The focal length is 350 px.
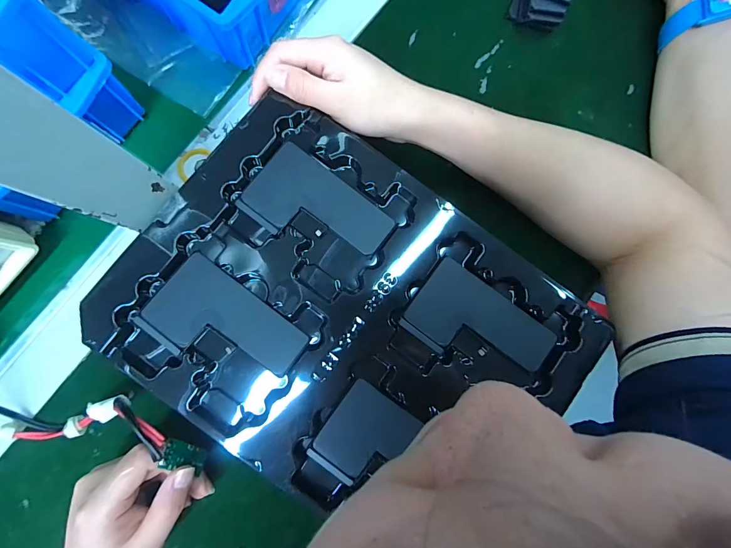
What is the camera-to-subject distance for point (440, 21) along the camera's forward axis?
12.52 inches

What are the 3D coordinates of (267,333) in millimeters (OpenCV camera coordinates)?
(-64, 39, 229)

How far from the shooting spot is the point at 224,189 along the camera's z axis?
9.11 inches

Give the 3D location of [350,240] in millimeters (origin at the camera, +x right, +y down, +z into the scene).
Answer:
(-11, -23, 241)

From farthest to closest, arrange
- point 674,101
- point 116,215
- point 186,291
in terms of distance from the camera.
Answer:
point 674,101
point 186,291
point 116,215

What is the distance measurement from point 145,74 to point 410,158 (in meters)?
0.238

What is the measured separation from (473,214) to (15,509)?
1.433 feet

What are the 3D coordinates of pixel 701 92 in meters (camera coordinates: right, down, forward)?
(0.263, -0.142, 0.273)

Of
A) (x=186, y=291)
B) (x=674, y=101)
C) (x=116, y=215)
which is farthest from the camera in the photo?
(x=674, y=101)

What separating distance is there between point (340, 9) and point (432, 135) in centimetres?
16.8

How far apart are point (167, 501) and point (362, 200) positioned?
0.758 ft

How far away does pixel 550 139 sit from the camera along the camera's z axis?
24.5 centimetres

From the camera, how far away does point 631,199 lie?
23.6cm

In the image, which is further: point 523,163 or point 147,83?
point 147,83

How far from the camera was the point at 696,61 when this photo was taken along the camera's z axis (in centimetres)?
27.6

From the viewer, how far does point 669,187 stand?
0.239m

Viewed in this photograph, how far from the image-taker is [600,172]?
241 millimetres

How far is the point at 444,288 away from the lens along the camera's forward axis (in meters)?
0.242

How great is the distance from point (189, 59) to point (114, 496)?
333 mm

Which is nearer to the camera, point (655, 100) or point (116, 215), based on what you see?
point (116, 215)

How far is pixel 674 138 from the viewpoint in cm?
28.9

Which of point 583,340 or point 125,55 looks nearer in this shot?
point 583,340

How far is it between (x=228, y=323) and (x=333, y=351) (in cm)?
7.1
